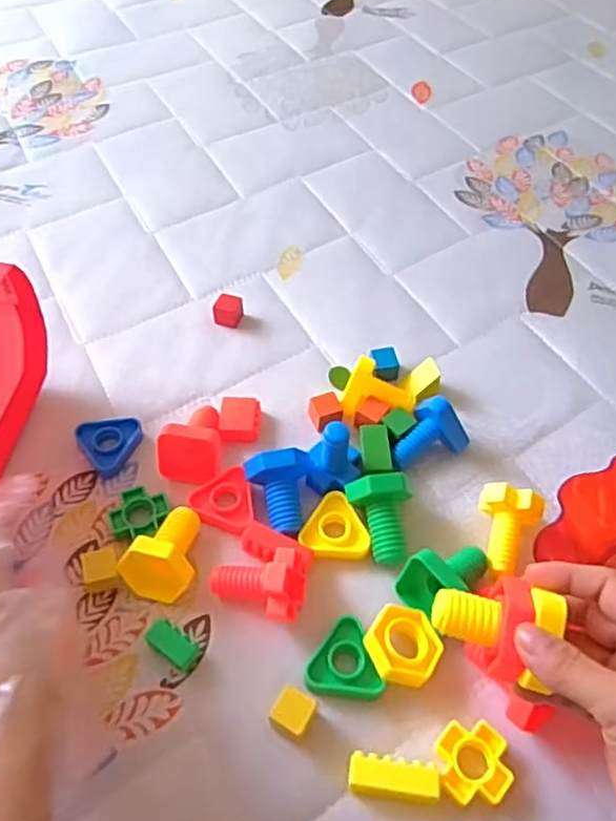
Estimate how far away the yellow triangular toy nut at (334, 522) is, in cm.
47.1
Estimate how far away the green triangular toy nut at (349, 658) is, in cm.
40.8
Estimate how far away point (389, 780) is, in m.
0.36
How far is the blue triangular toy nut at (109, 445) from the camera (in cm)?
50.7
